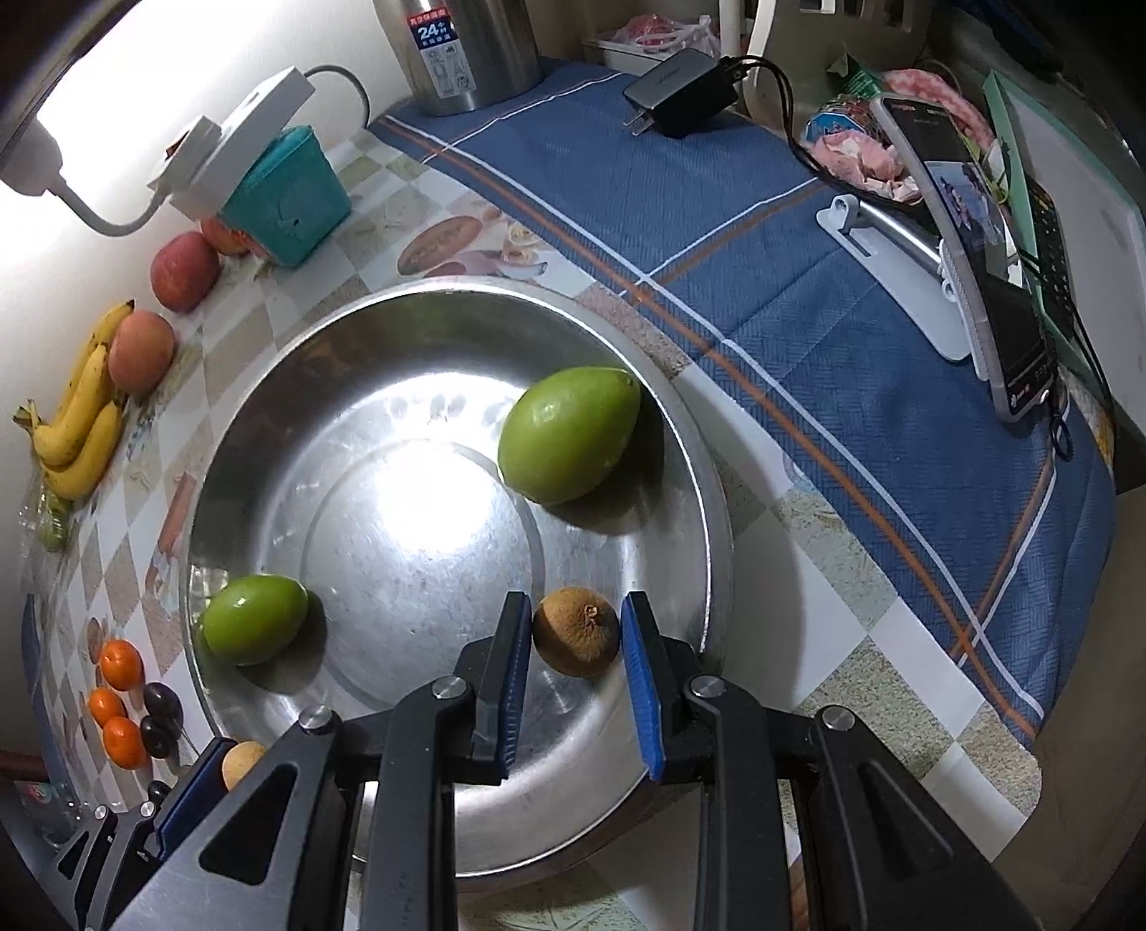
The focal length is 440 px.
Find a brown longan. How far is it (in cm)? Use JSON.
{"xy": [574, 631], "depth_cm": 11.5}
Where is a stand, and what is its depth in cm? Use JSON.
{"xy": [909, 290], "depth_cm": 16.0}
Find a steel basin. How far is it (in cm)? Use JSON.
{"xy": [301, 357], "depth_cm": 16.9}
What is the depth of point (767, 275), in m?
0.175
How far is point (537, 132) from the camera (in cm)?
24.0
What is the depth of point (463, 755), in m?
0.066
